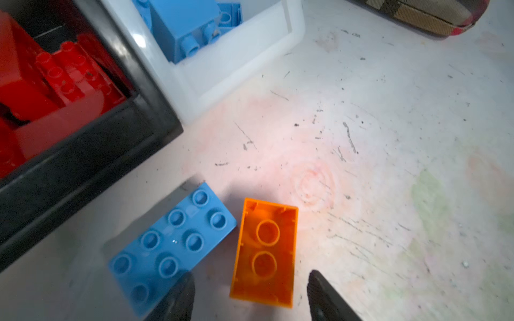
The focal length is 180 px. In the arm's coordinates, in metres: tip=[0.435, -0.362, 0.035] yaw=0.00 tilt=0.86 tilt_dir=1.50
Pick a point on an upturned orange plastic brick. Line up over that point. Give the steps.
Upturned orange plastic brick: at (265, 249)
Spot straight below the gripper: (251, 273)
Gap right in the picture: about 0.008 m
Gap up in the picture: about 0.010 m
Picture right, in the arm's axes = (cos(yaw), sin(yaw)) = (cos(0.00), sin(0.00)) = (1.000, 0.000)
Picture up, in the arm's axes = (-sin(yaw), cos(yaw)) = (0.000, 1.000)
Move = gap right * picture right + gap up * picture up = 0.008 * (1.000, 0.000) + 0.010 * (0.000, 1.000) = (0.008, 0.010) m
Target = tip + move = (0.435, -0.362) + (0.008, 0.010) = (0.443, -0.352) m
Distance to move = sqrt(0.008^2 + 0.010^2) = 0.013 m
Lined up to begin with (within 0.02 m)? 0.013 < 0.02, so yes
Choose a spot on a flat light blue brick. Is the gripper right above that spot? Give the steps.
Flat light blue brick: at (172, 247)
Spot straight below the gripper: (251, 273)
Gap right in the picture: about -0.042 m
Gap up in the picture: about 0.012 m
Picture right, in the arm's axes = (cos(yaw), sin(yaw)) = (cos(0.00), sin(0.00)) = (1.000, 0.000)
Picture up, in the arm's axes = (-sin(yaw), cos(yaw)) = (0.000, 1.000)
Move = gap right * picture right + gap up * picture up = -0.042 * (1.000, 0.000) + 0.012 * (0.000, 1.000) = (-0.042, 0.012) m
Target = tip + move = (0.435, -0.362) + (-0.042, 0.012) = (0.393, -0.350) m
Distance to move = sqrt((-0.042)^2 + 0.012^2) = 0.044 m
Lined up (within 0.02 m)? 0.044 >= 0.02, so no
